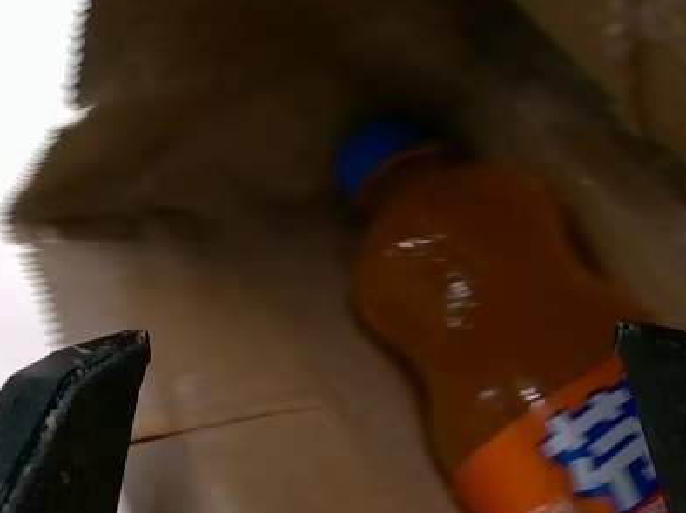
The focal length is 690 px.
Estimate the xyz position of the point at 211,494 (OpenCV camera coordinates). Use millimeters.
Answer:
(-20, 36, 102)

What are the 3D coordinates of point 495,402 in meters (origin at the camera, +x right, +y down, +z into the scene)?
(0.031, 0.029, 0.138)

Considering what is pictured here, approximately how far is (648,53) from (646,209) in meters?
0.07

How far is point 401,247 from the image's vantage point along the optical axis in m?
0.16

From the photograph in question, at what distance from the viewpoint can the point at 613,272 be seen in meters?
0.15

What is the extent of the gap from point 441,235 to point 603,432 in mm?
55

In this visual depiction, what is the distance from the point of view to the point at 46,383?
7.3 centimetres

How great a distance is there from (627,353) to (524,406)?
0.132 ft

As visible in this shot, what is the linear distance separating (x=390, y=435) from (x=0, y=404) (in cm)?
9.3

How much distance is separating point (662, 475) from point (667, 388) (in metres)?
0.01

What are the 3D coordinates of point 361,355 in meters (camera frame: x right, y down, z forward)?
(0.004, 0.023, 0.158)

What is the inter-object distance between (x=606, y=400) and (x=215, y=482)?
2.82 inches

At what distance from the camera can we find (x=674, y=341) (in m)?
0.09

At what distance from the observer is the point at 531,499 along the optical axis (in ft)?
0.42

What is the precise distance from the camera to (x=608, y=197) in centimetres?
15.3

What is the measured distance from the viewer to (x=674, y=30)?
8.2cm

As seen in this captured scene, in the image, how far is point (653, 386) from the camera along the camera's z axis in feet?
0.30

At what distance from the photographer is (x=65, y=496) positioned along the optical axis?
6.7 cm
